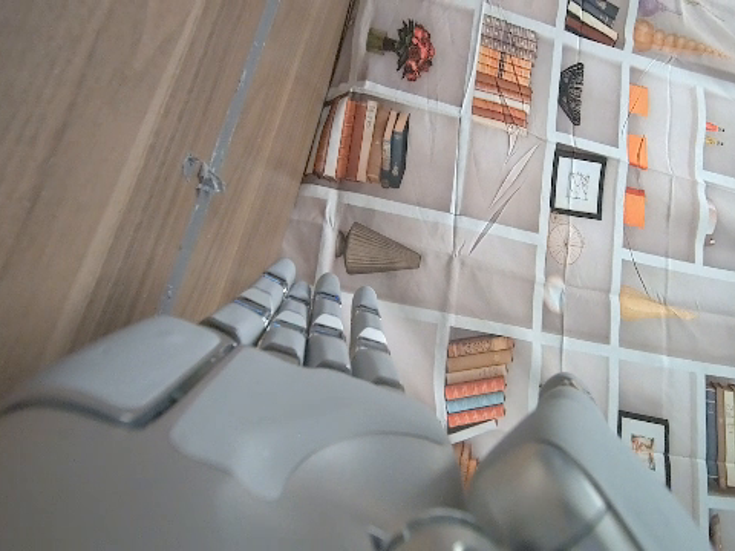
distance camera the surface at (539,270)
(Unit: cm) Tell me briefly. Estimated at 55.5 cm.
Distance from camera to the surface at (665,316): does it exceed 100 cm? no
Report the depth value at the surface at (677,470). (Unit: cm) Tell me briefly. Its depth is about 52.8 cm.
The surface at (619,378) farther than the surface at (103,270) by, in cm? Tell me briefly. Roughly 36.0 cm.
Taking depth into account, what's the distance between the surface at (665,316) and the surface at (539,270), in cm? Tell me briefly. Around 24.0 cm, point to point.
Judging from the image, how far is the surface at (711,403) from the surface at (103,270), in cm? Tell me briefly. roughly 83.7 cm
